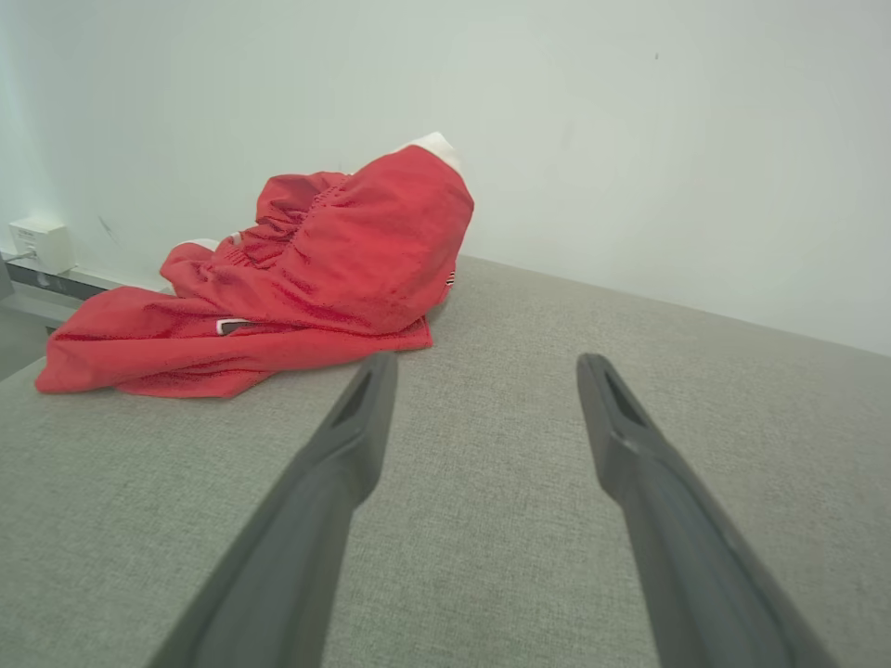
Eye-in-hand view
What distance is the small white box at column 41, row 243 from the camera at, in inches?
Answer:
31.3
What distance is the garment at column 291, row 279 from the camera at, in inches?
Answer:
11.3
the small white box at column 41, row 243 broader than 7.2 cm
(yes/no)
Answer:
Yes.
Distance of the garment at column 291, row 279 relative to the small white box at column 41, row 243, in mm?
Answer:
862
